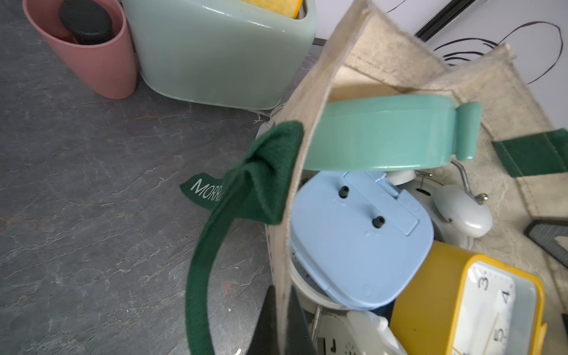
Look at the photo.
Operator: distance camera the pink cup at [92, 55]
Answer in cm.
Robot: 20.5 centimeters.
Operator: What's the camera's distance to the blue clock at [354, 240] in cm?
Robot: 14.5 centimeters.
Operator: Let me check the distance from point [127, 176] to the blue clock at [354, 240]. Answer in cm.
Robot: 29.9 centimeters.
